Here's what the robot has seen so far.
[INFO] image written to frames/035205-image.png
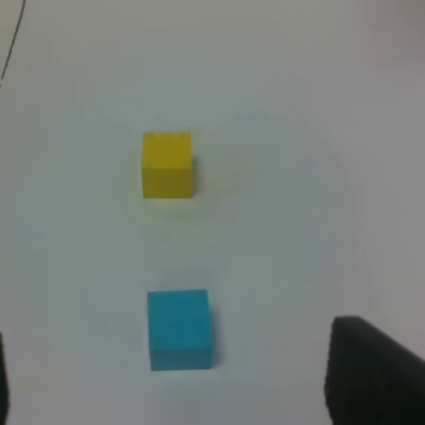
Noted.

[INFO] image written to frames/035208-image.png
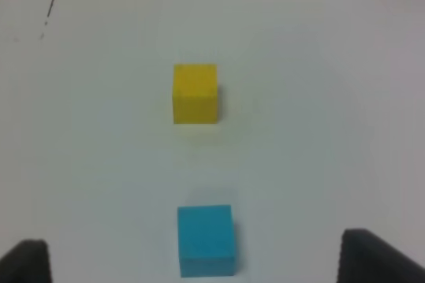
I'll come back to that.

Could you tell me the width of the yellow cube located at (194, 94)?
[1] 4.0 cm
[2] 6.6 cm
1
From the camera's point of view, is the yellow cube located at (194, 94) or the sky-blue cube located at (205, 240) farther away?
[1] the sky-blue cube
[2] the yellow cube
2
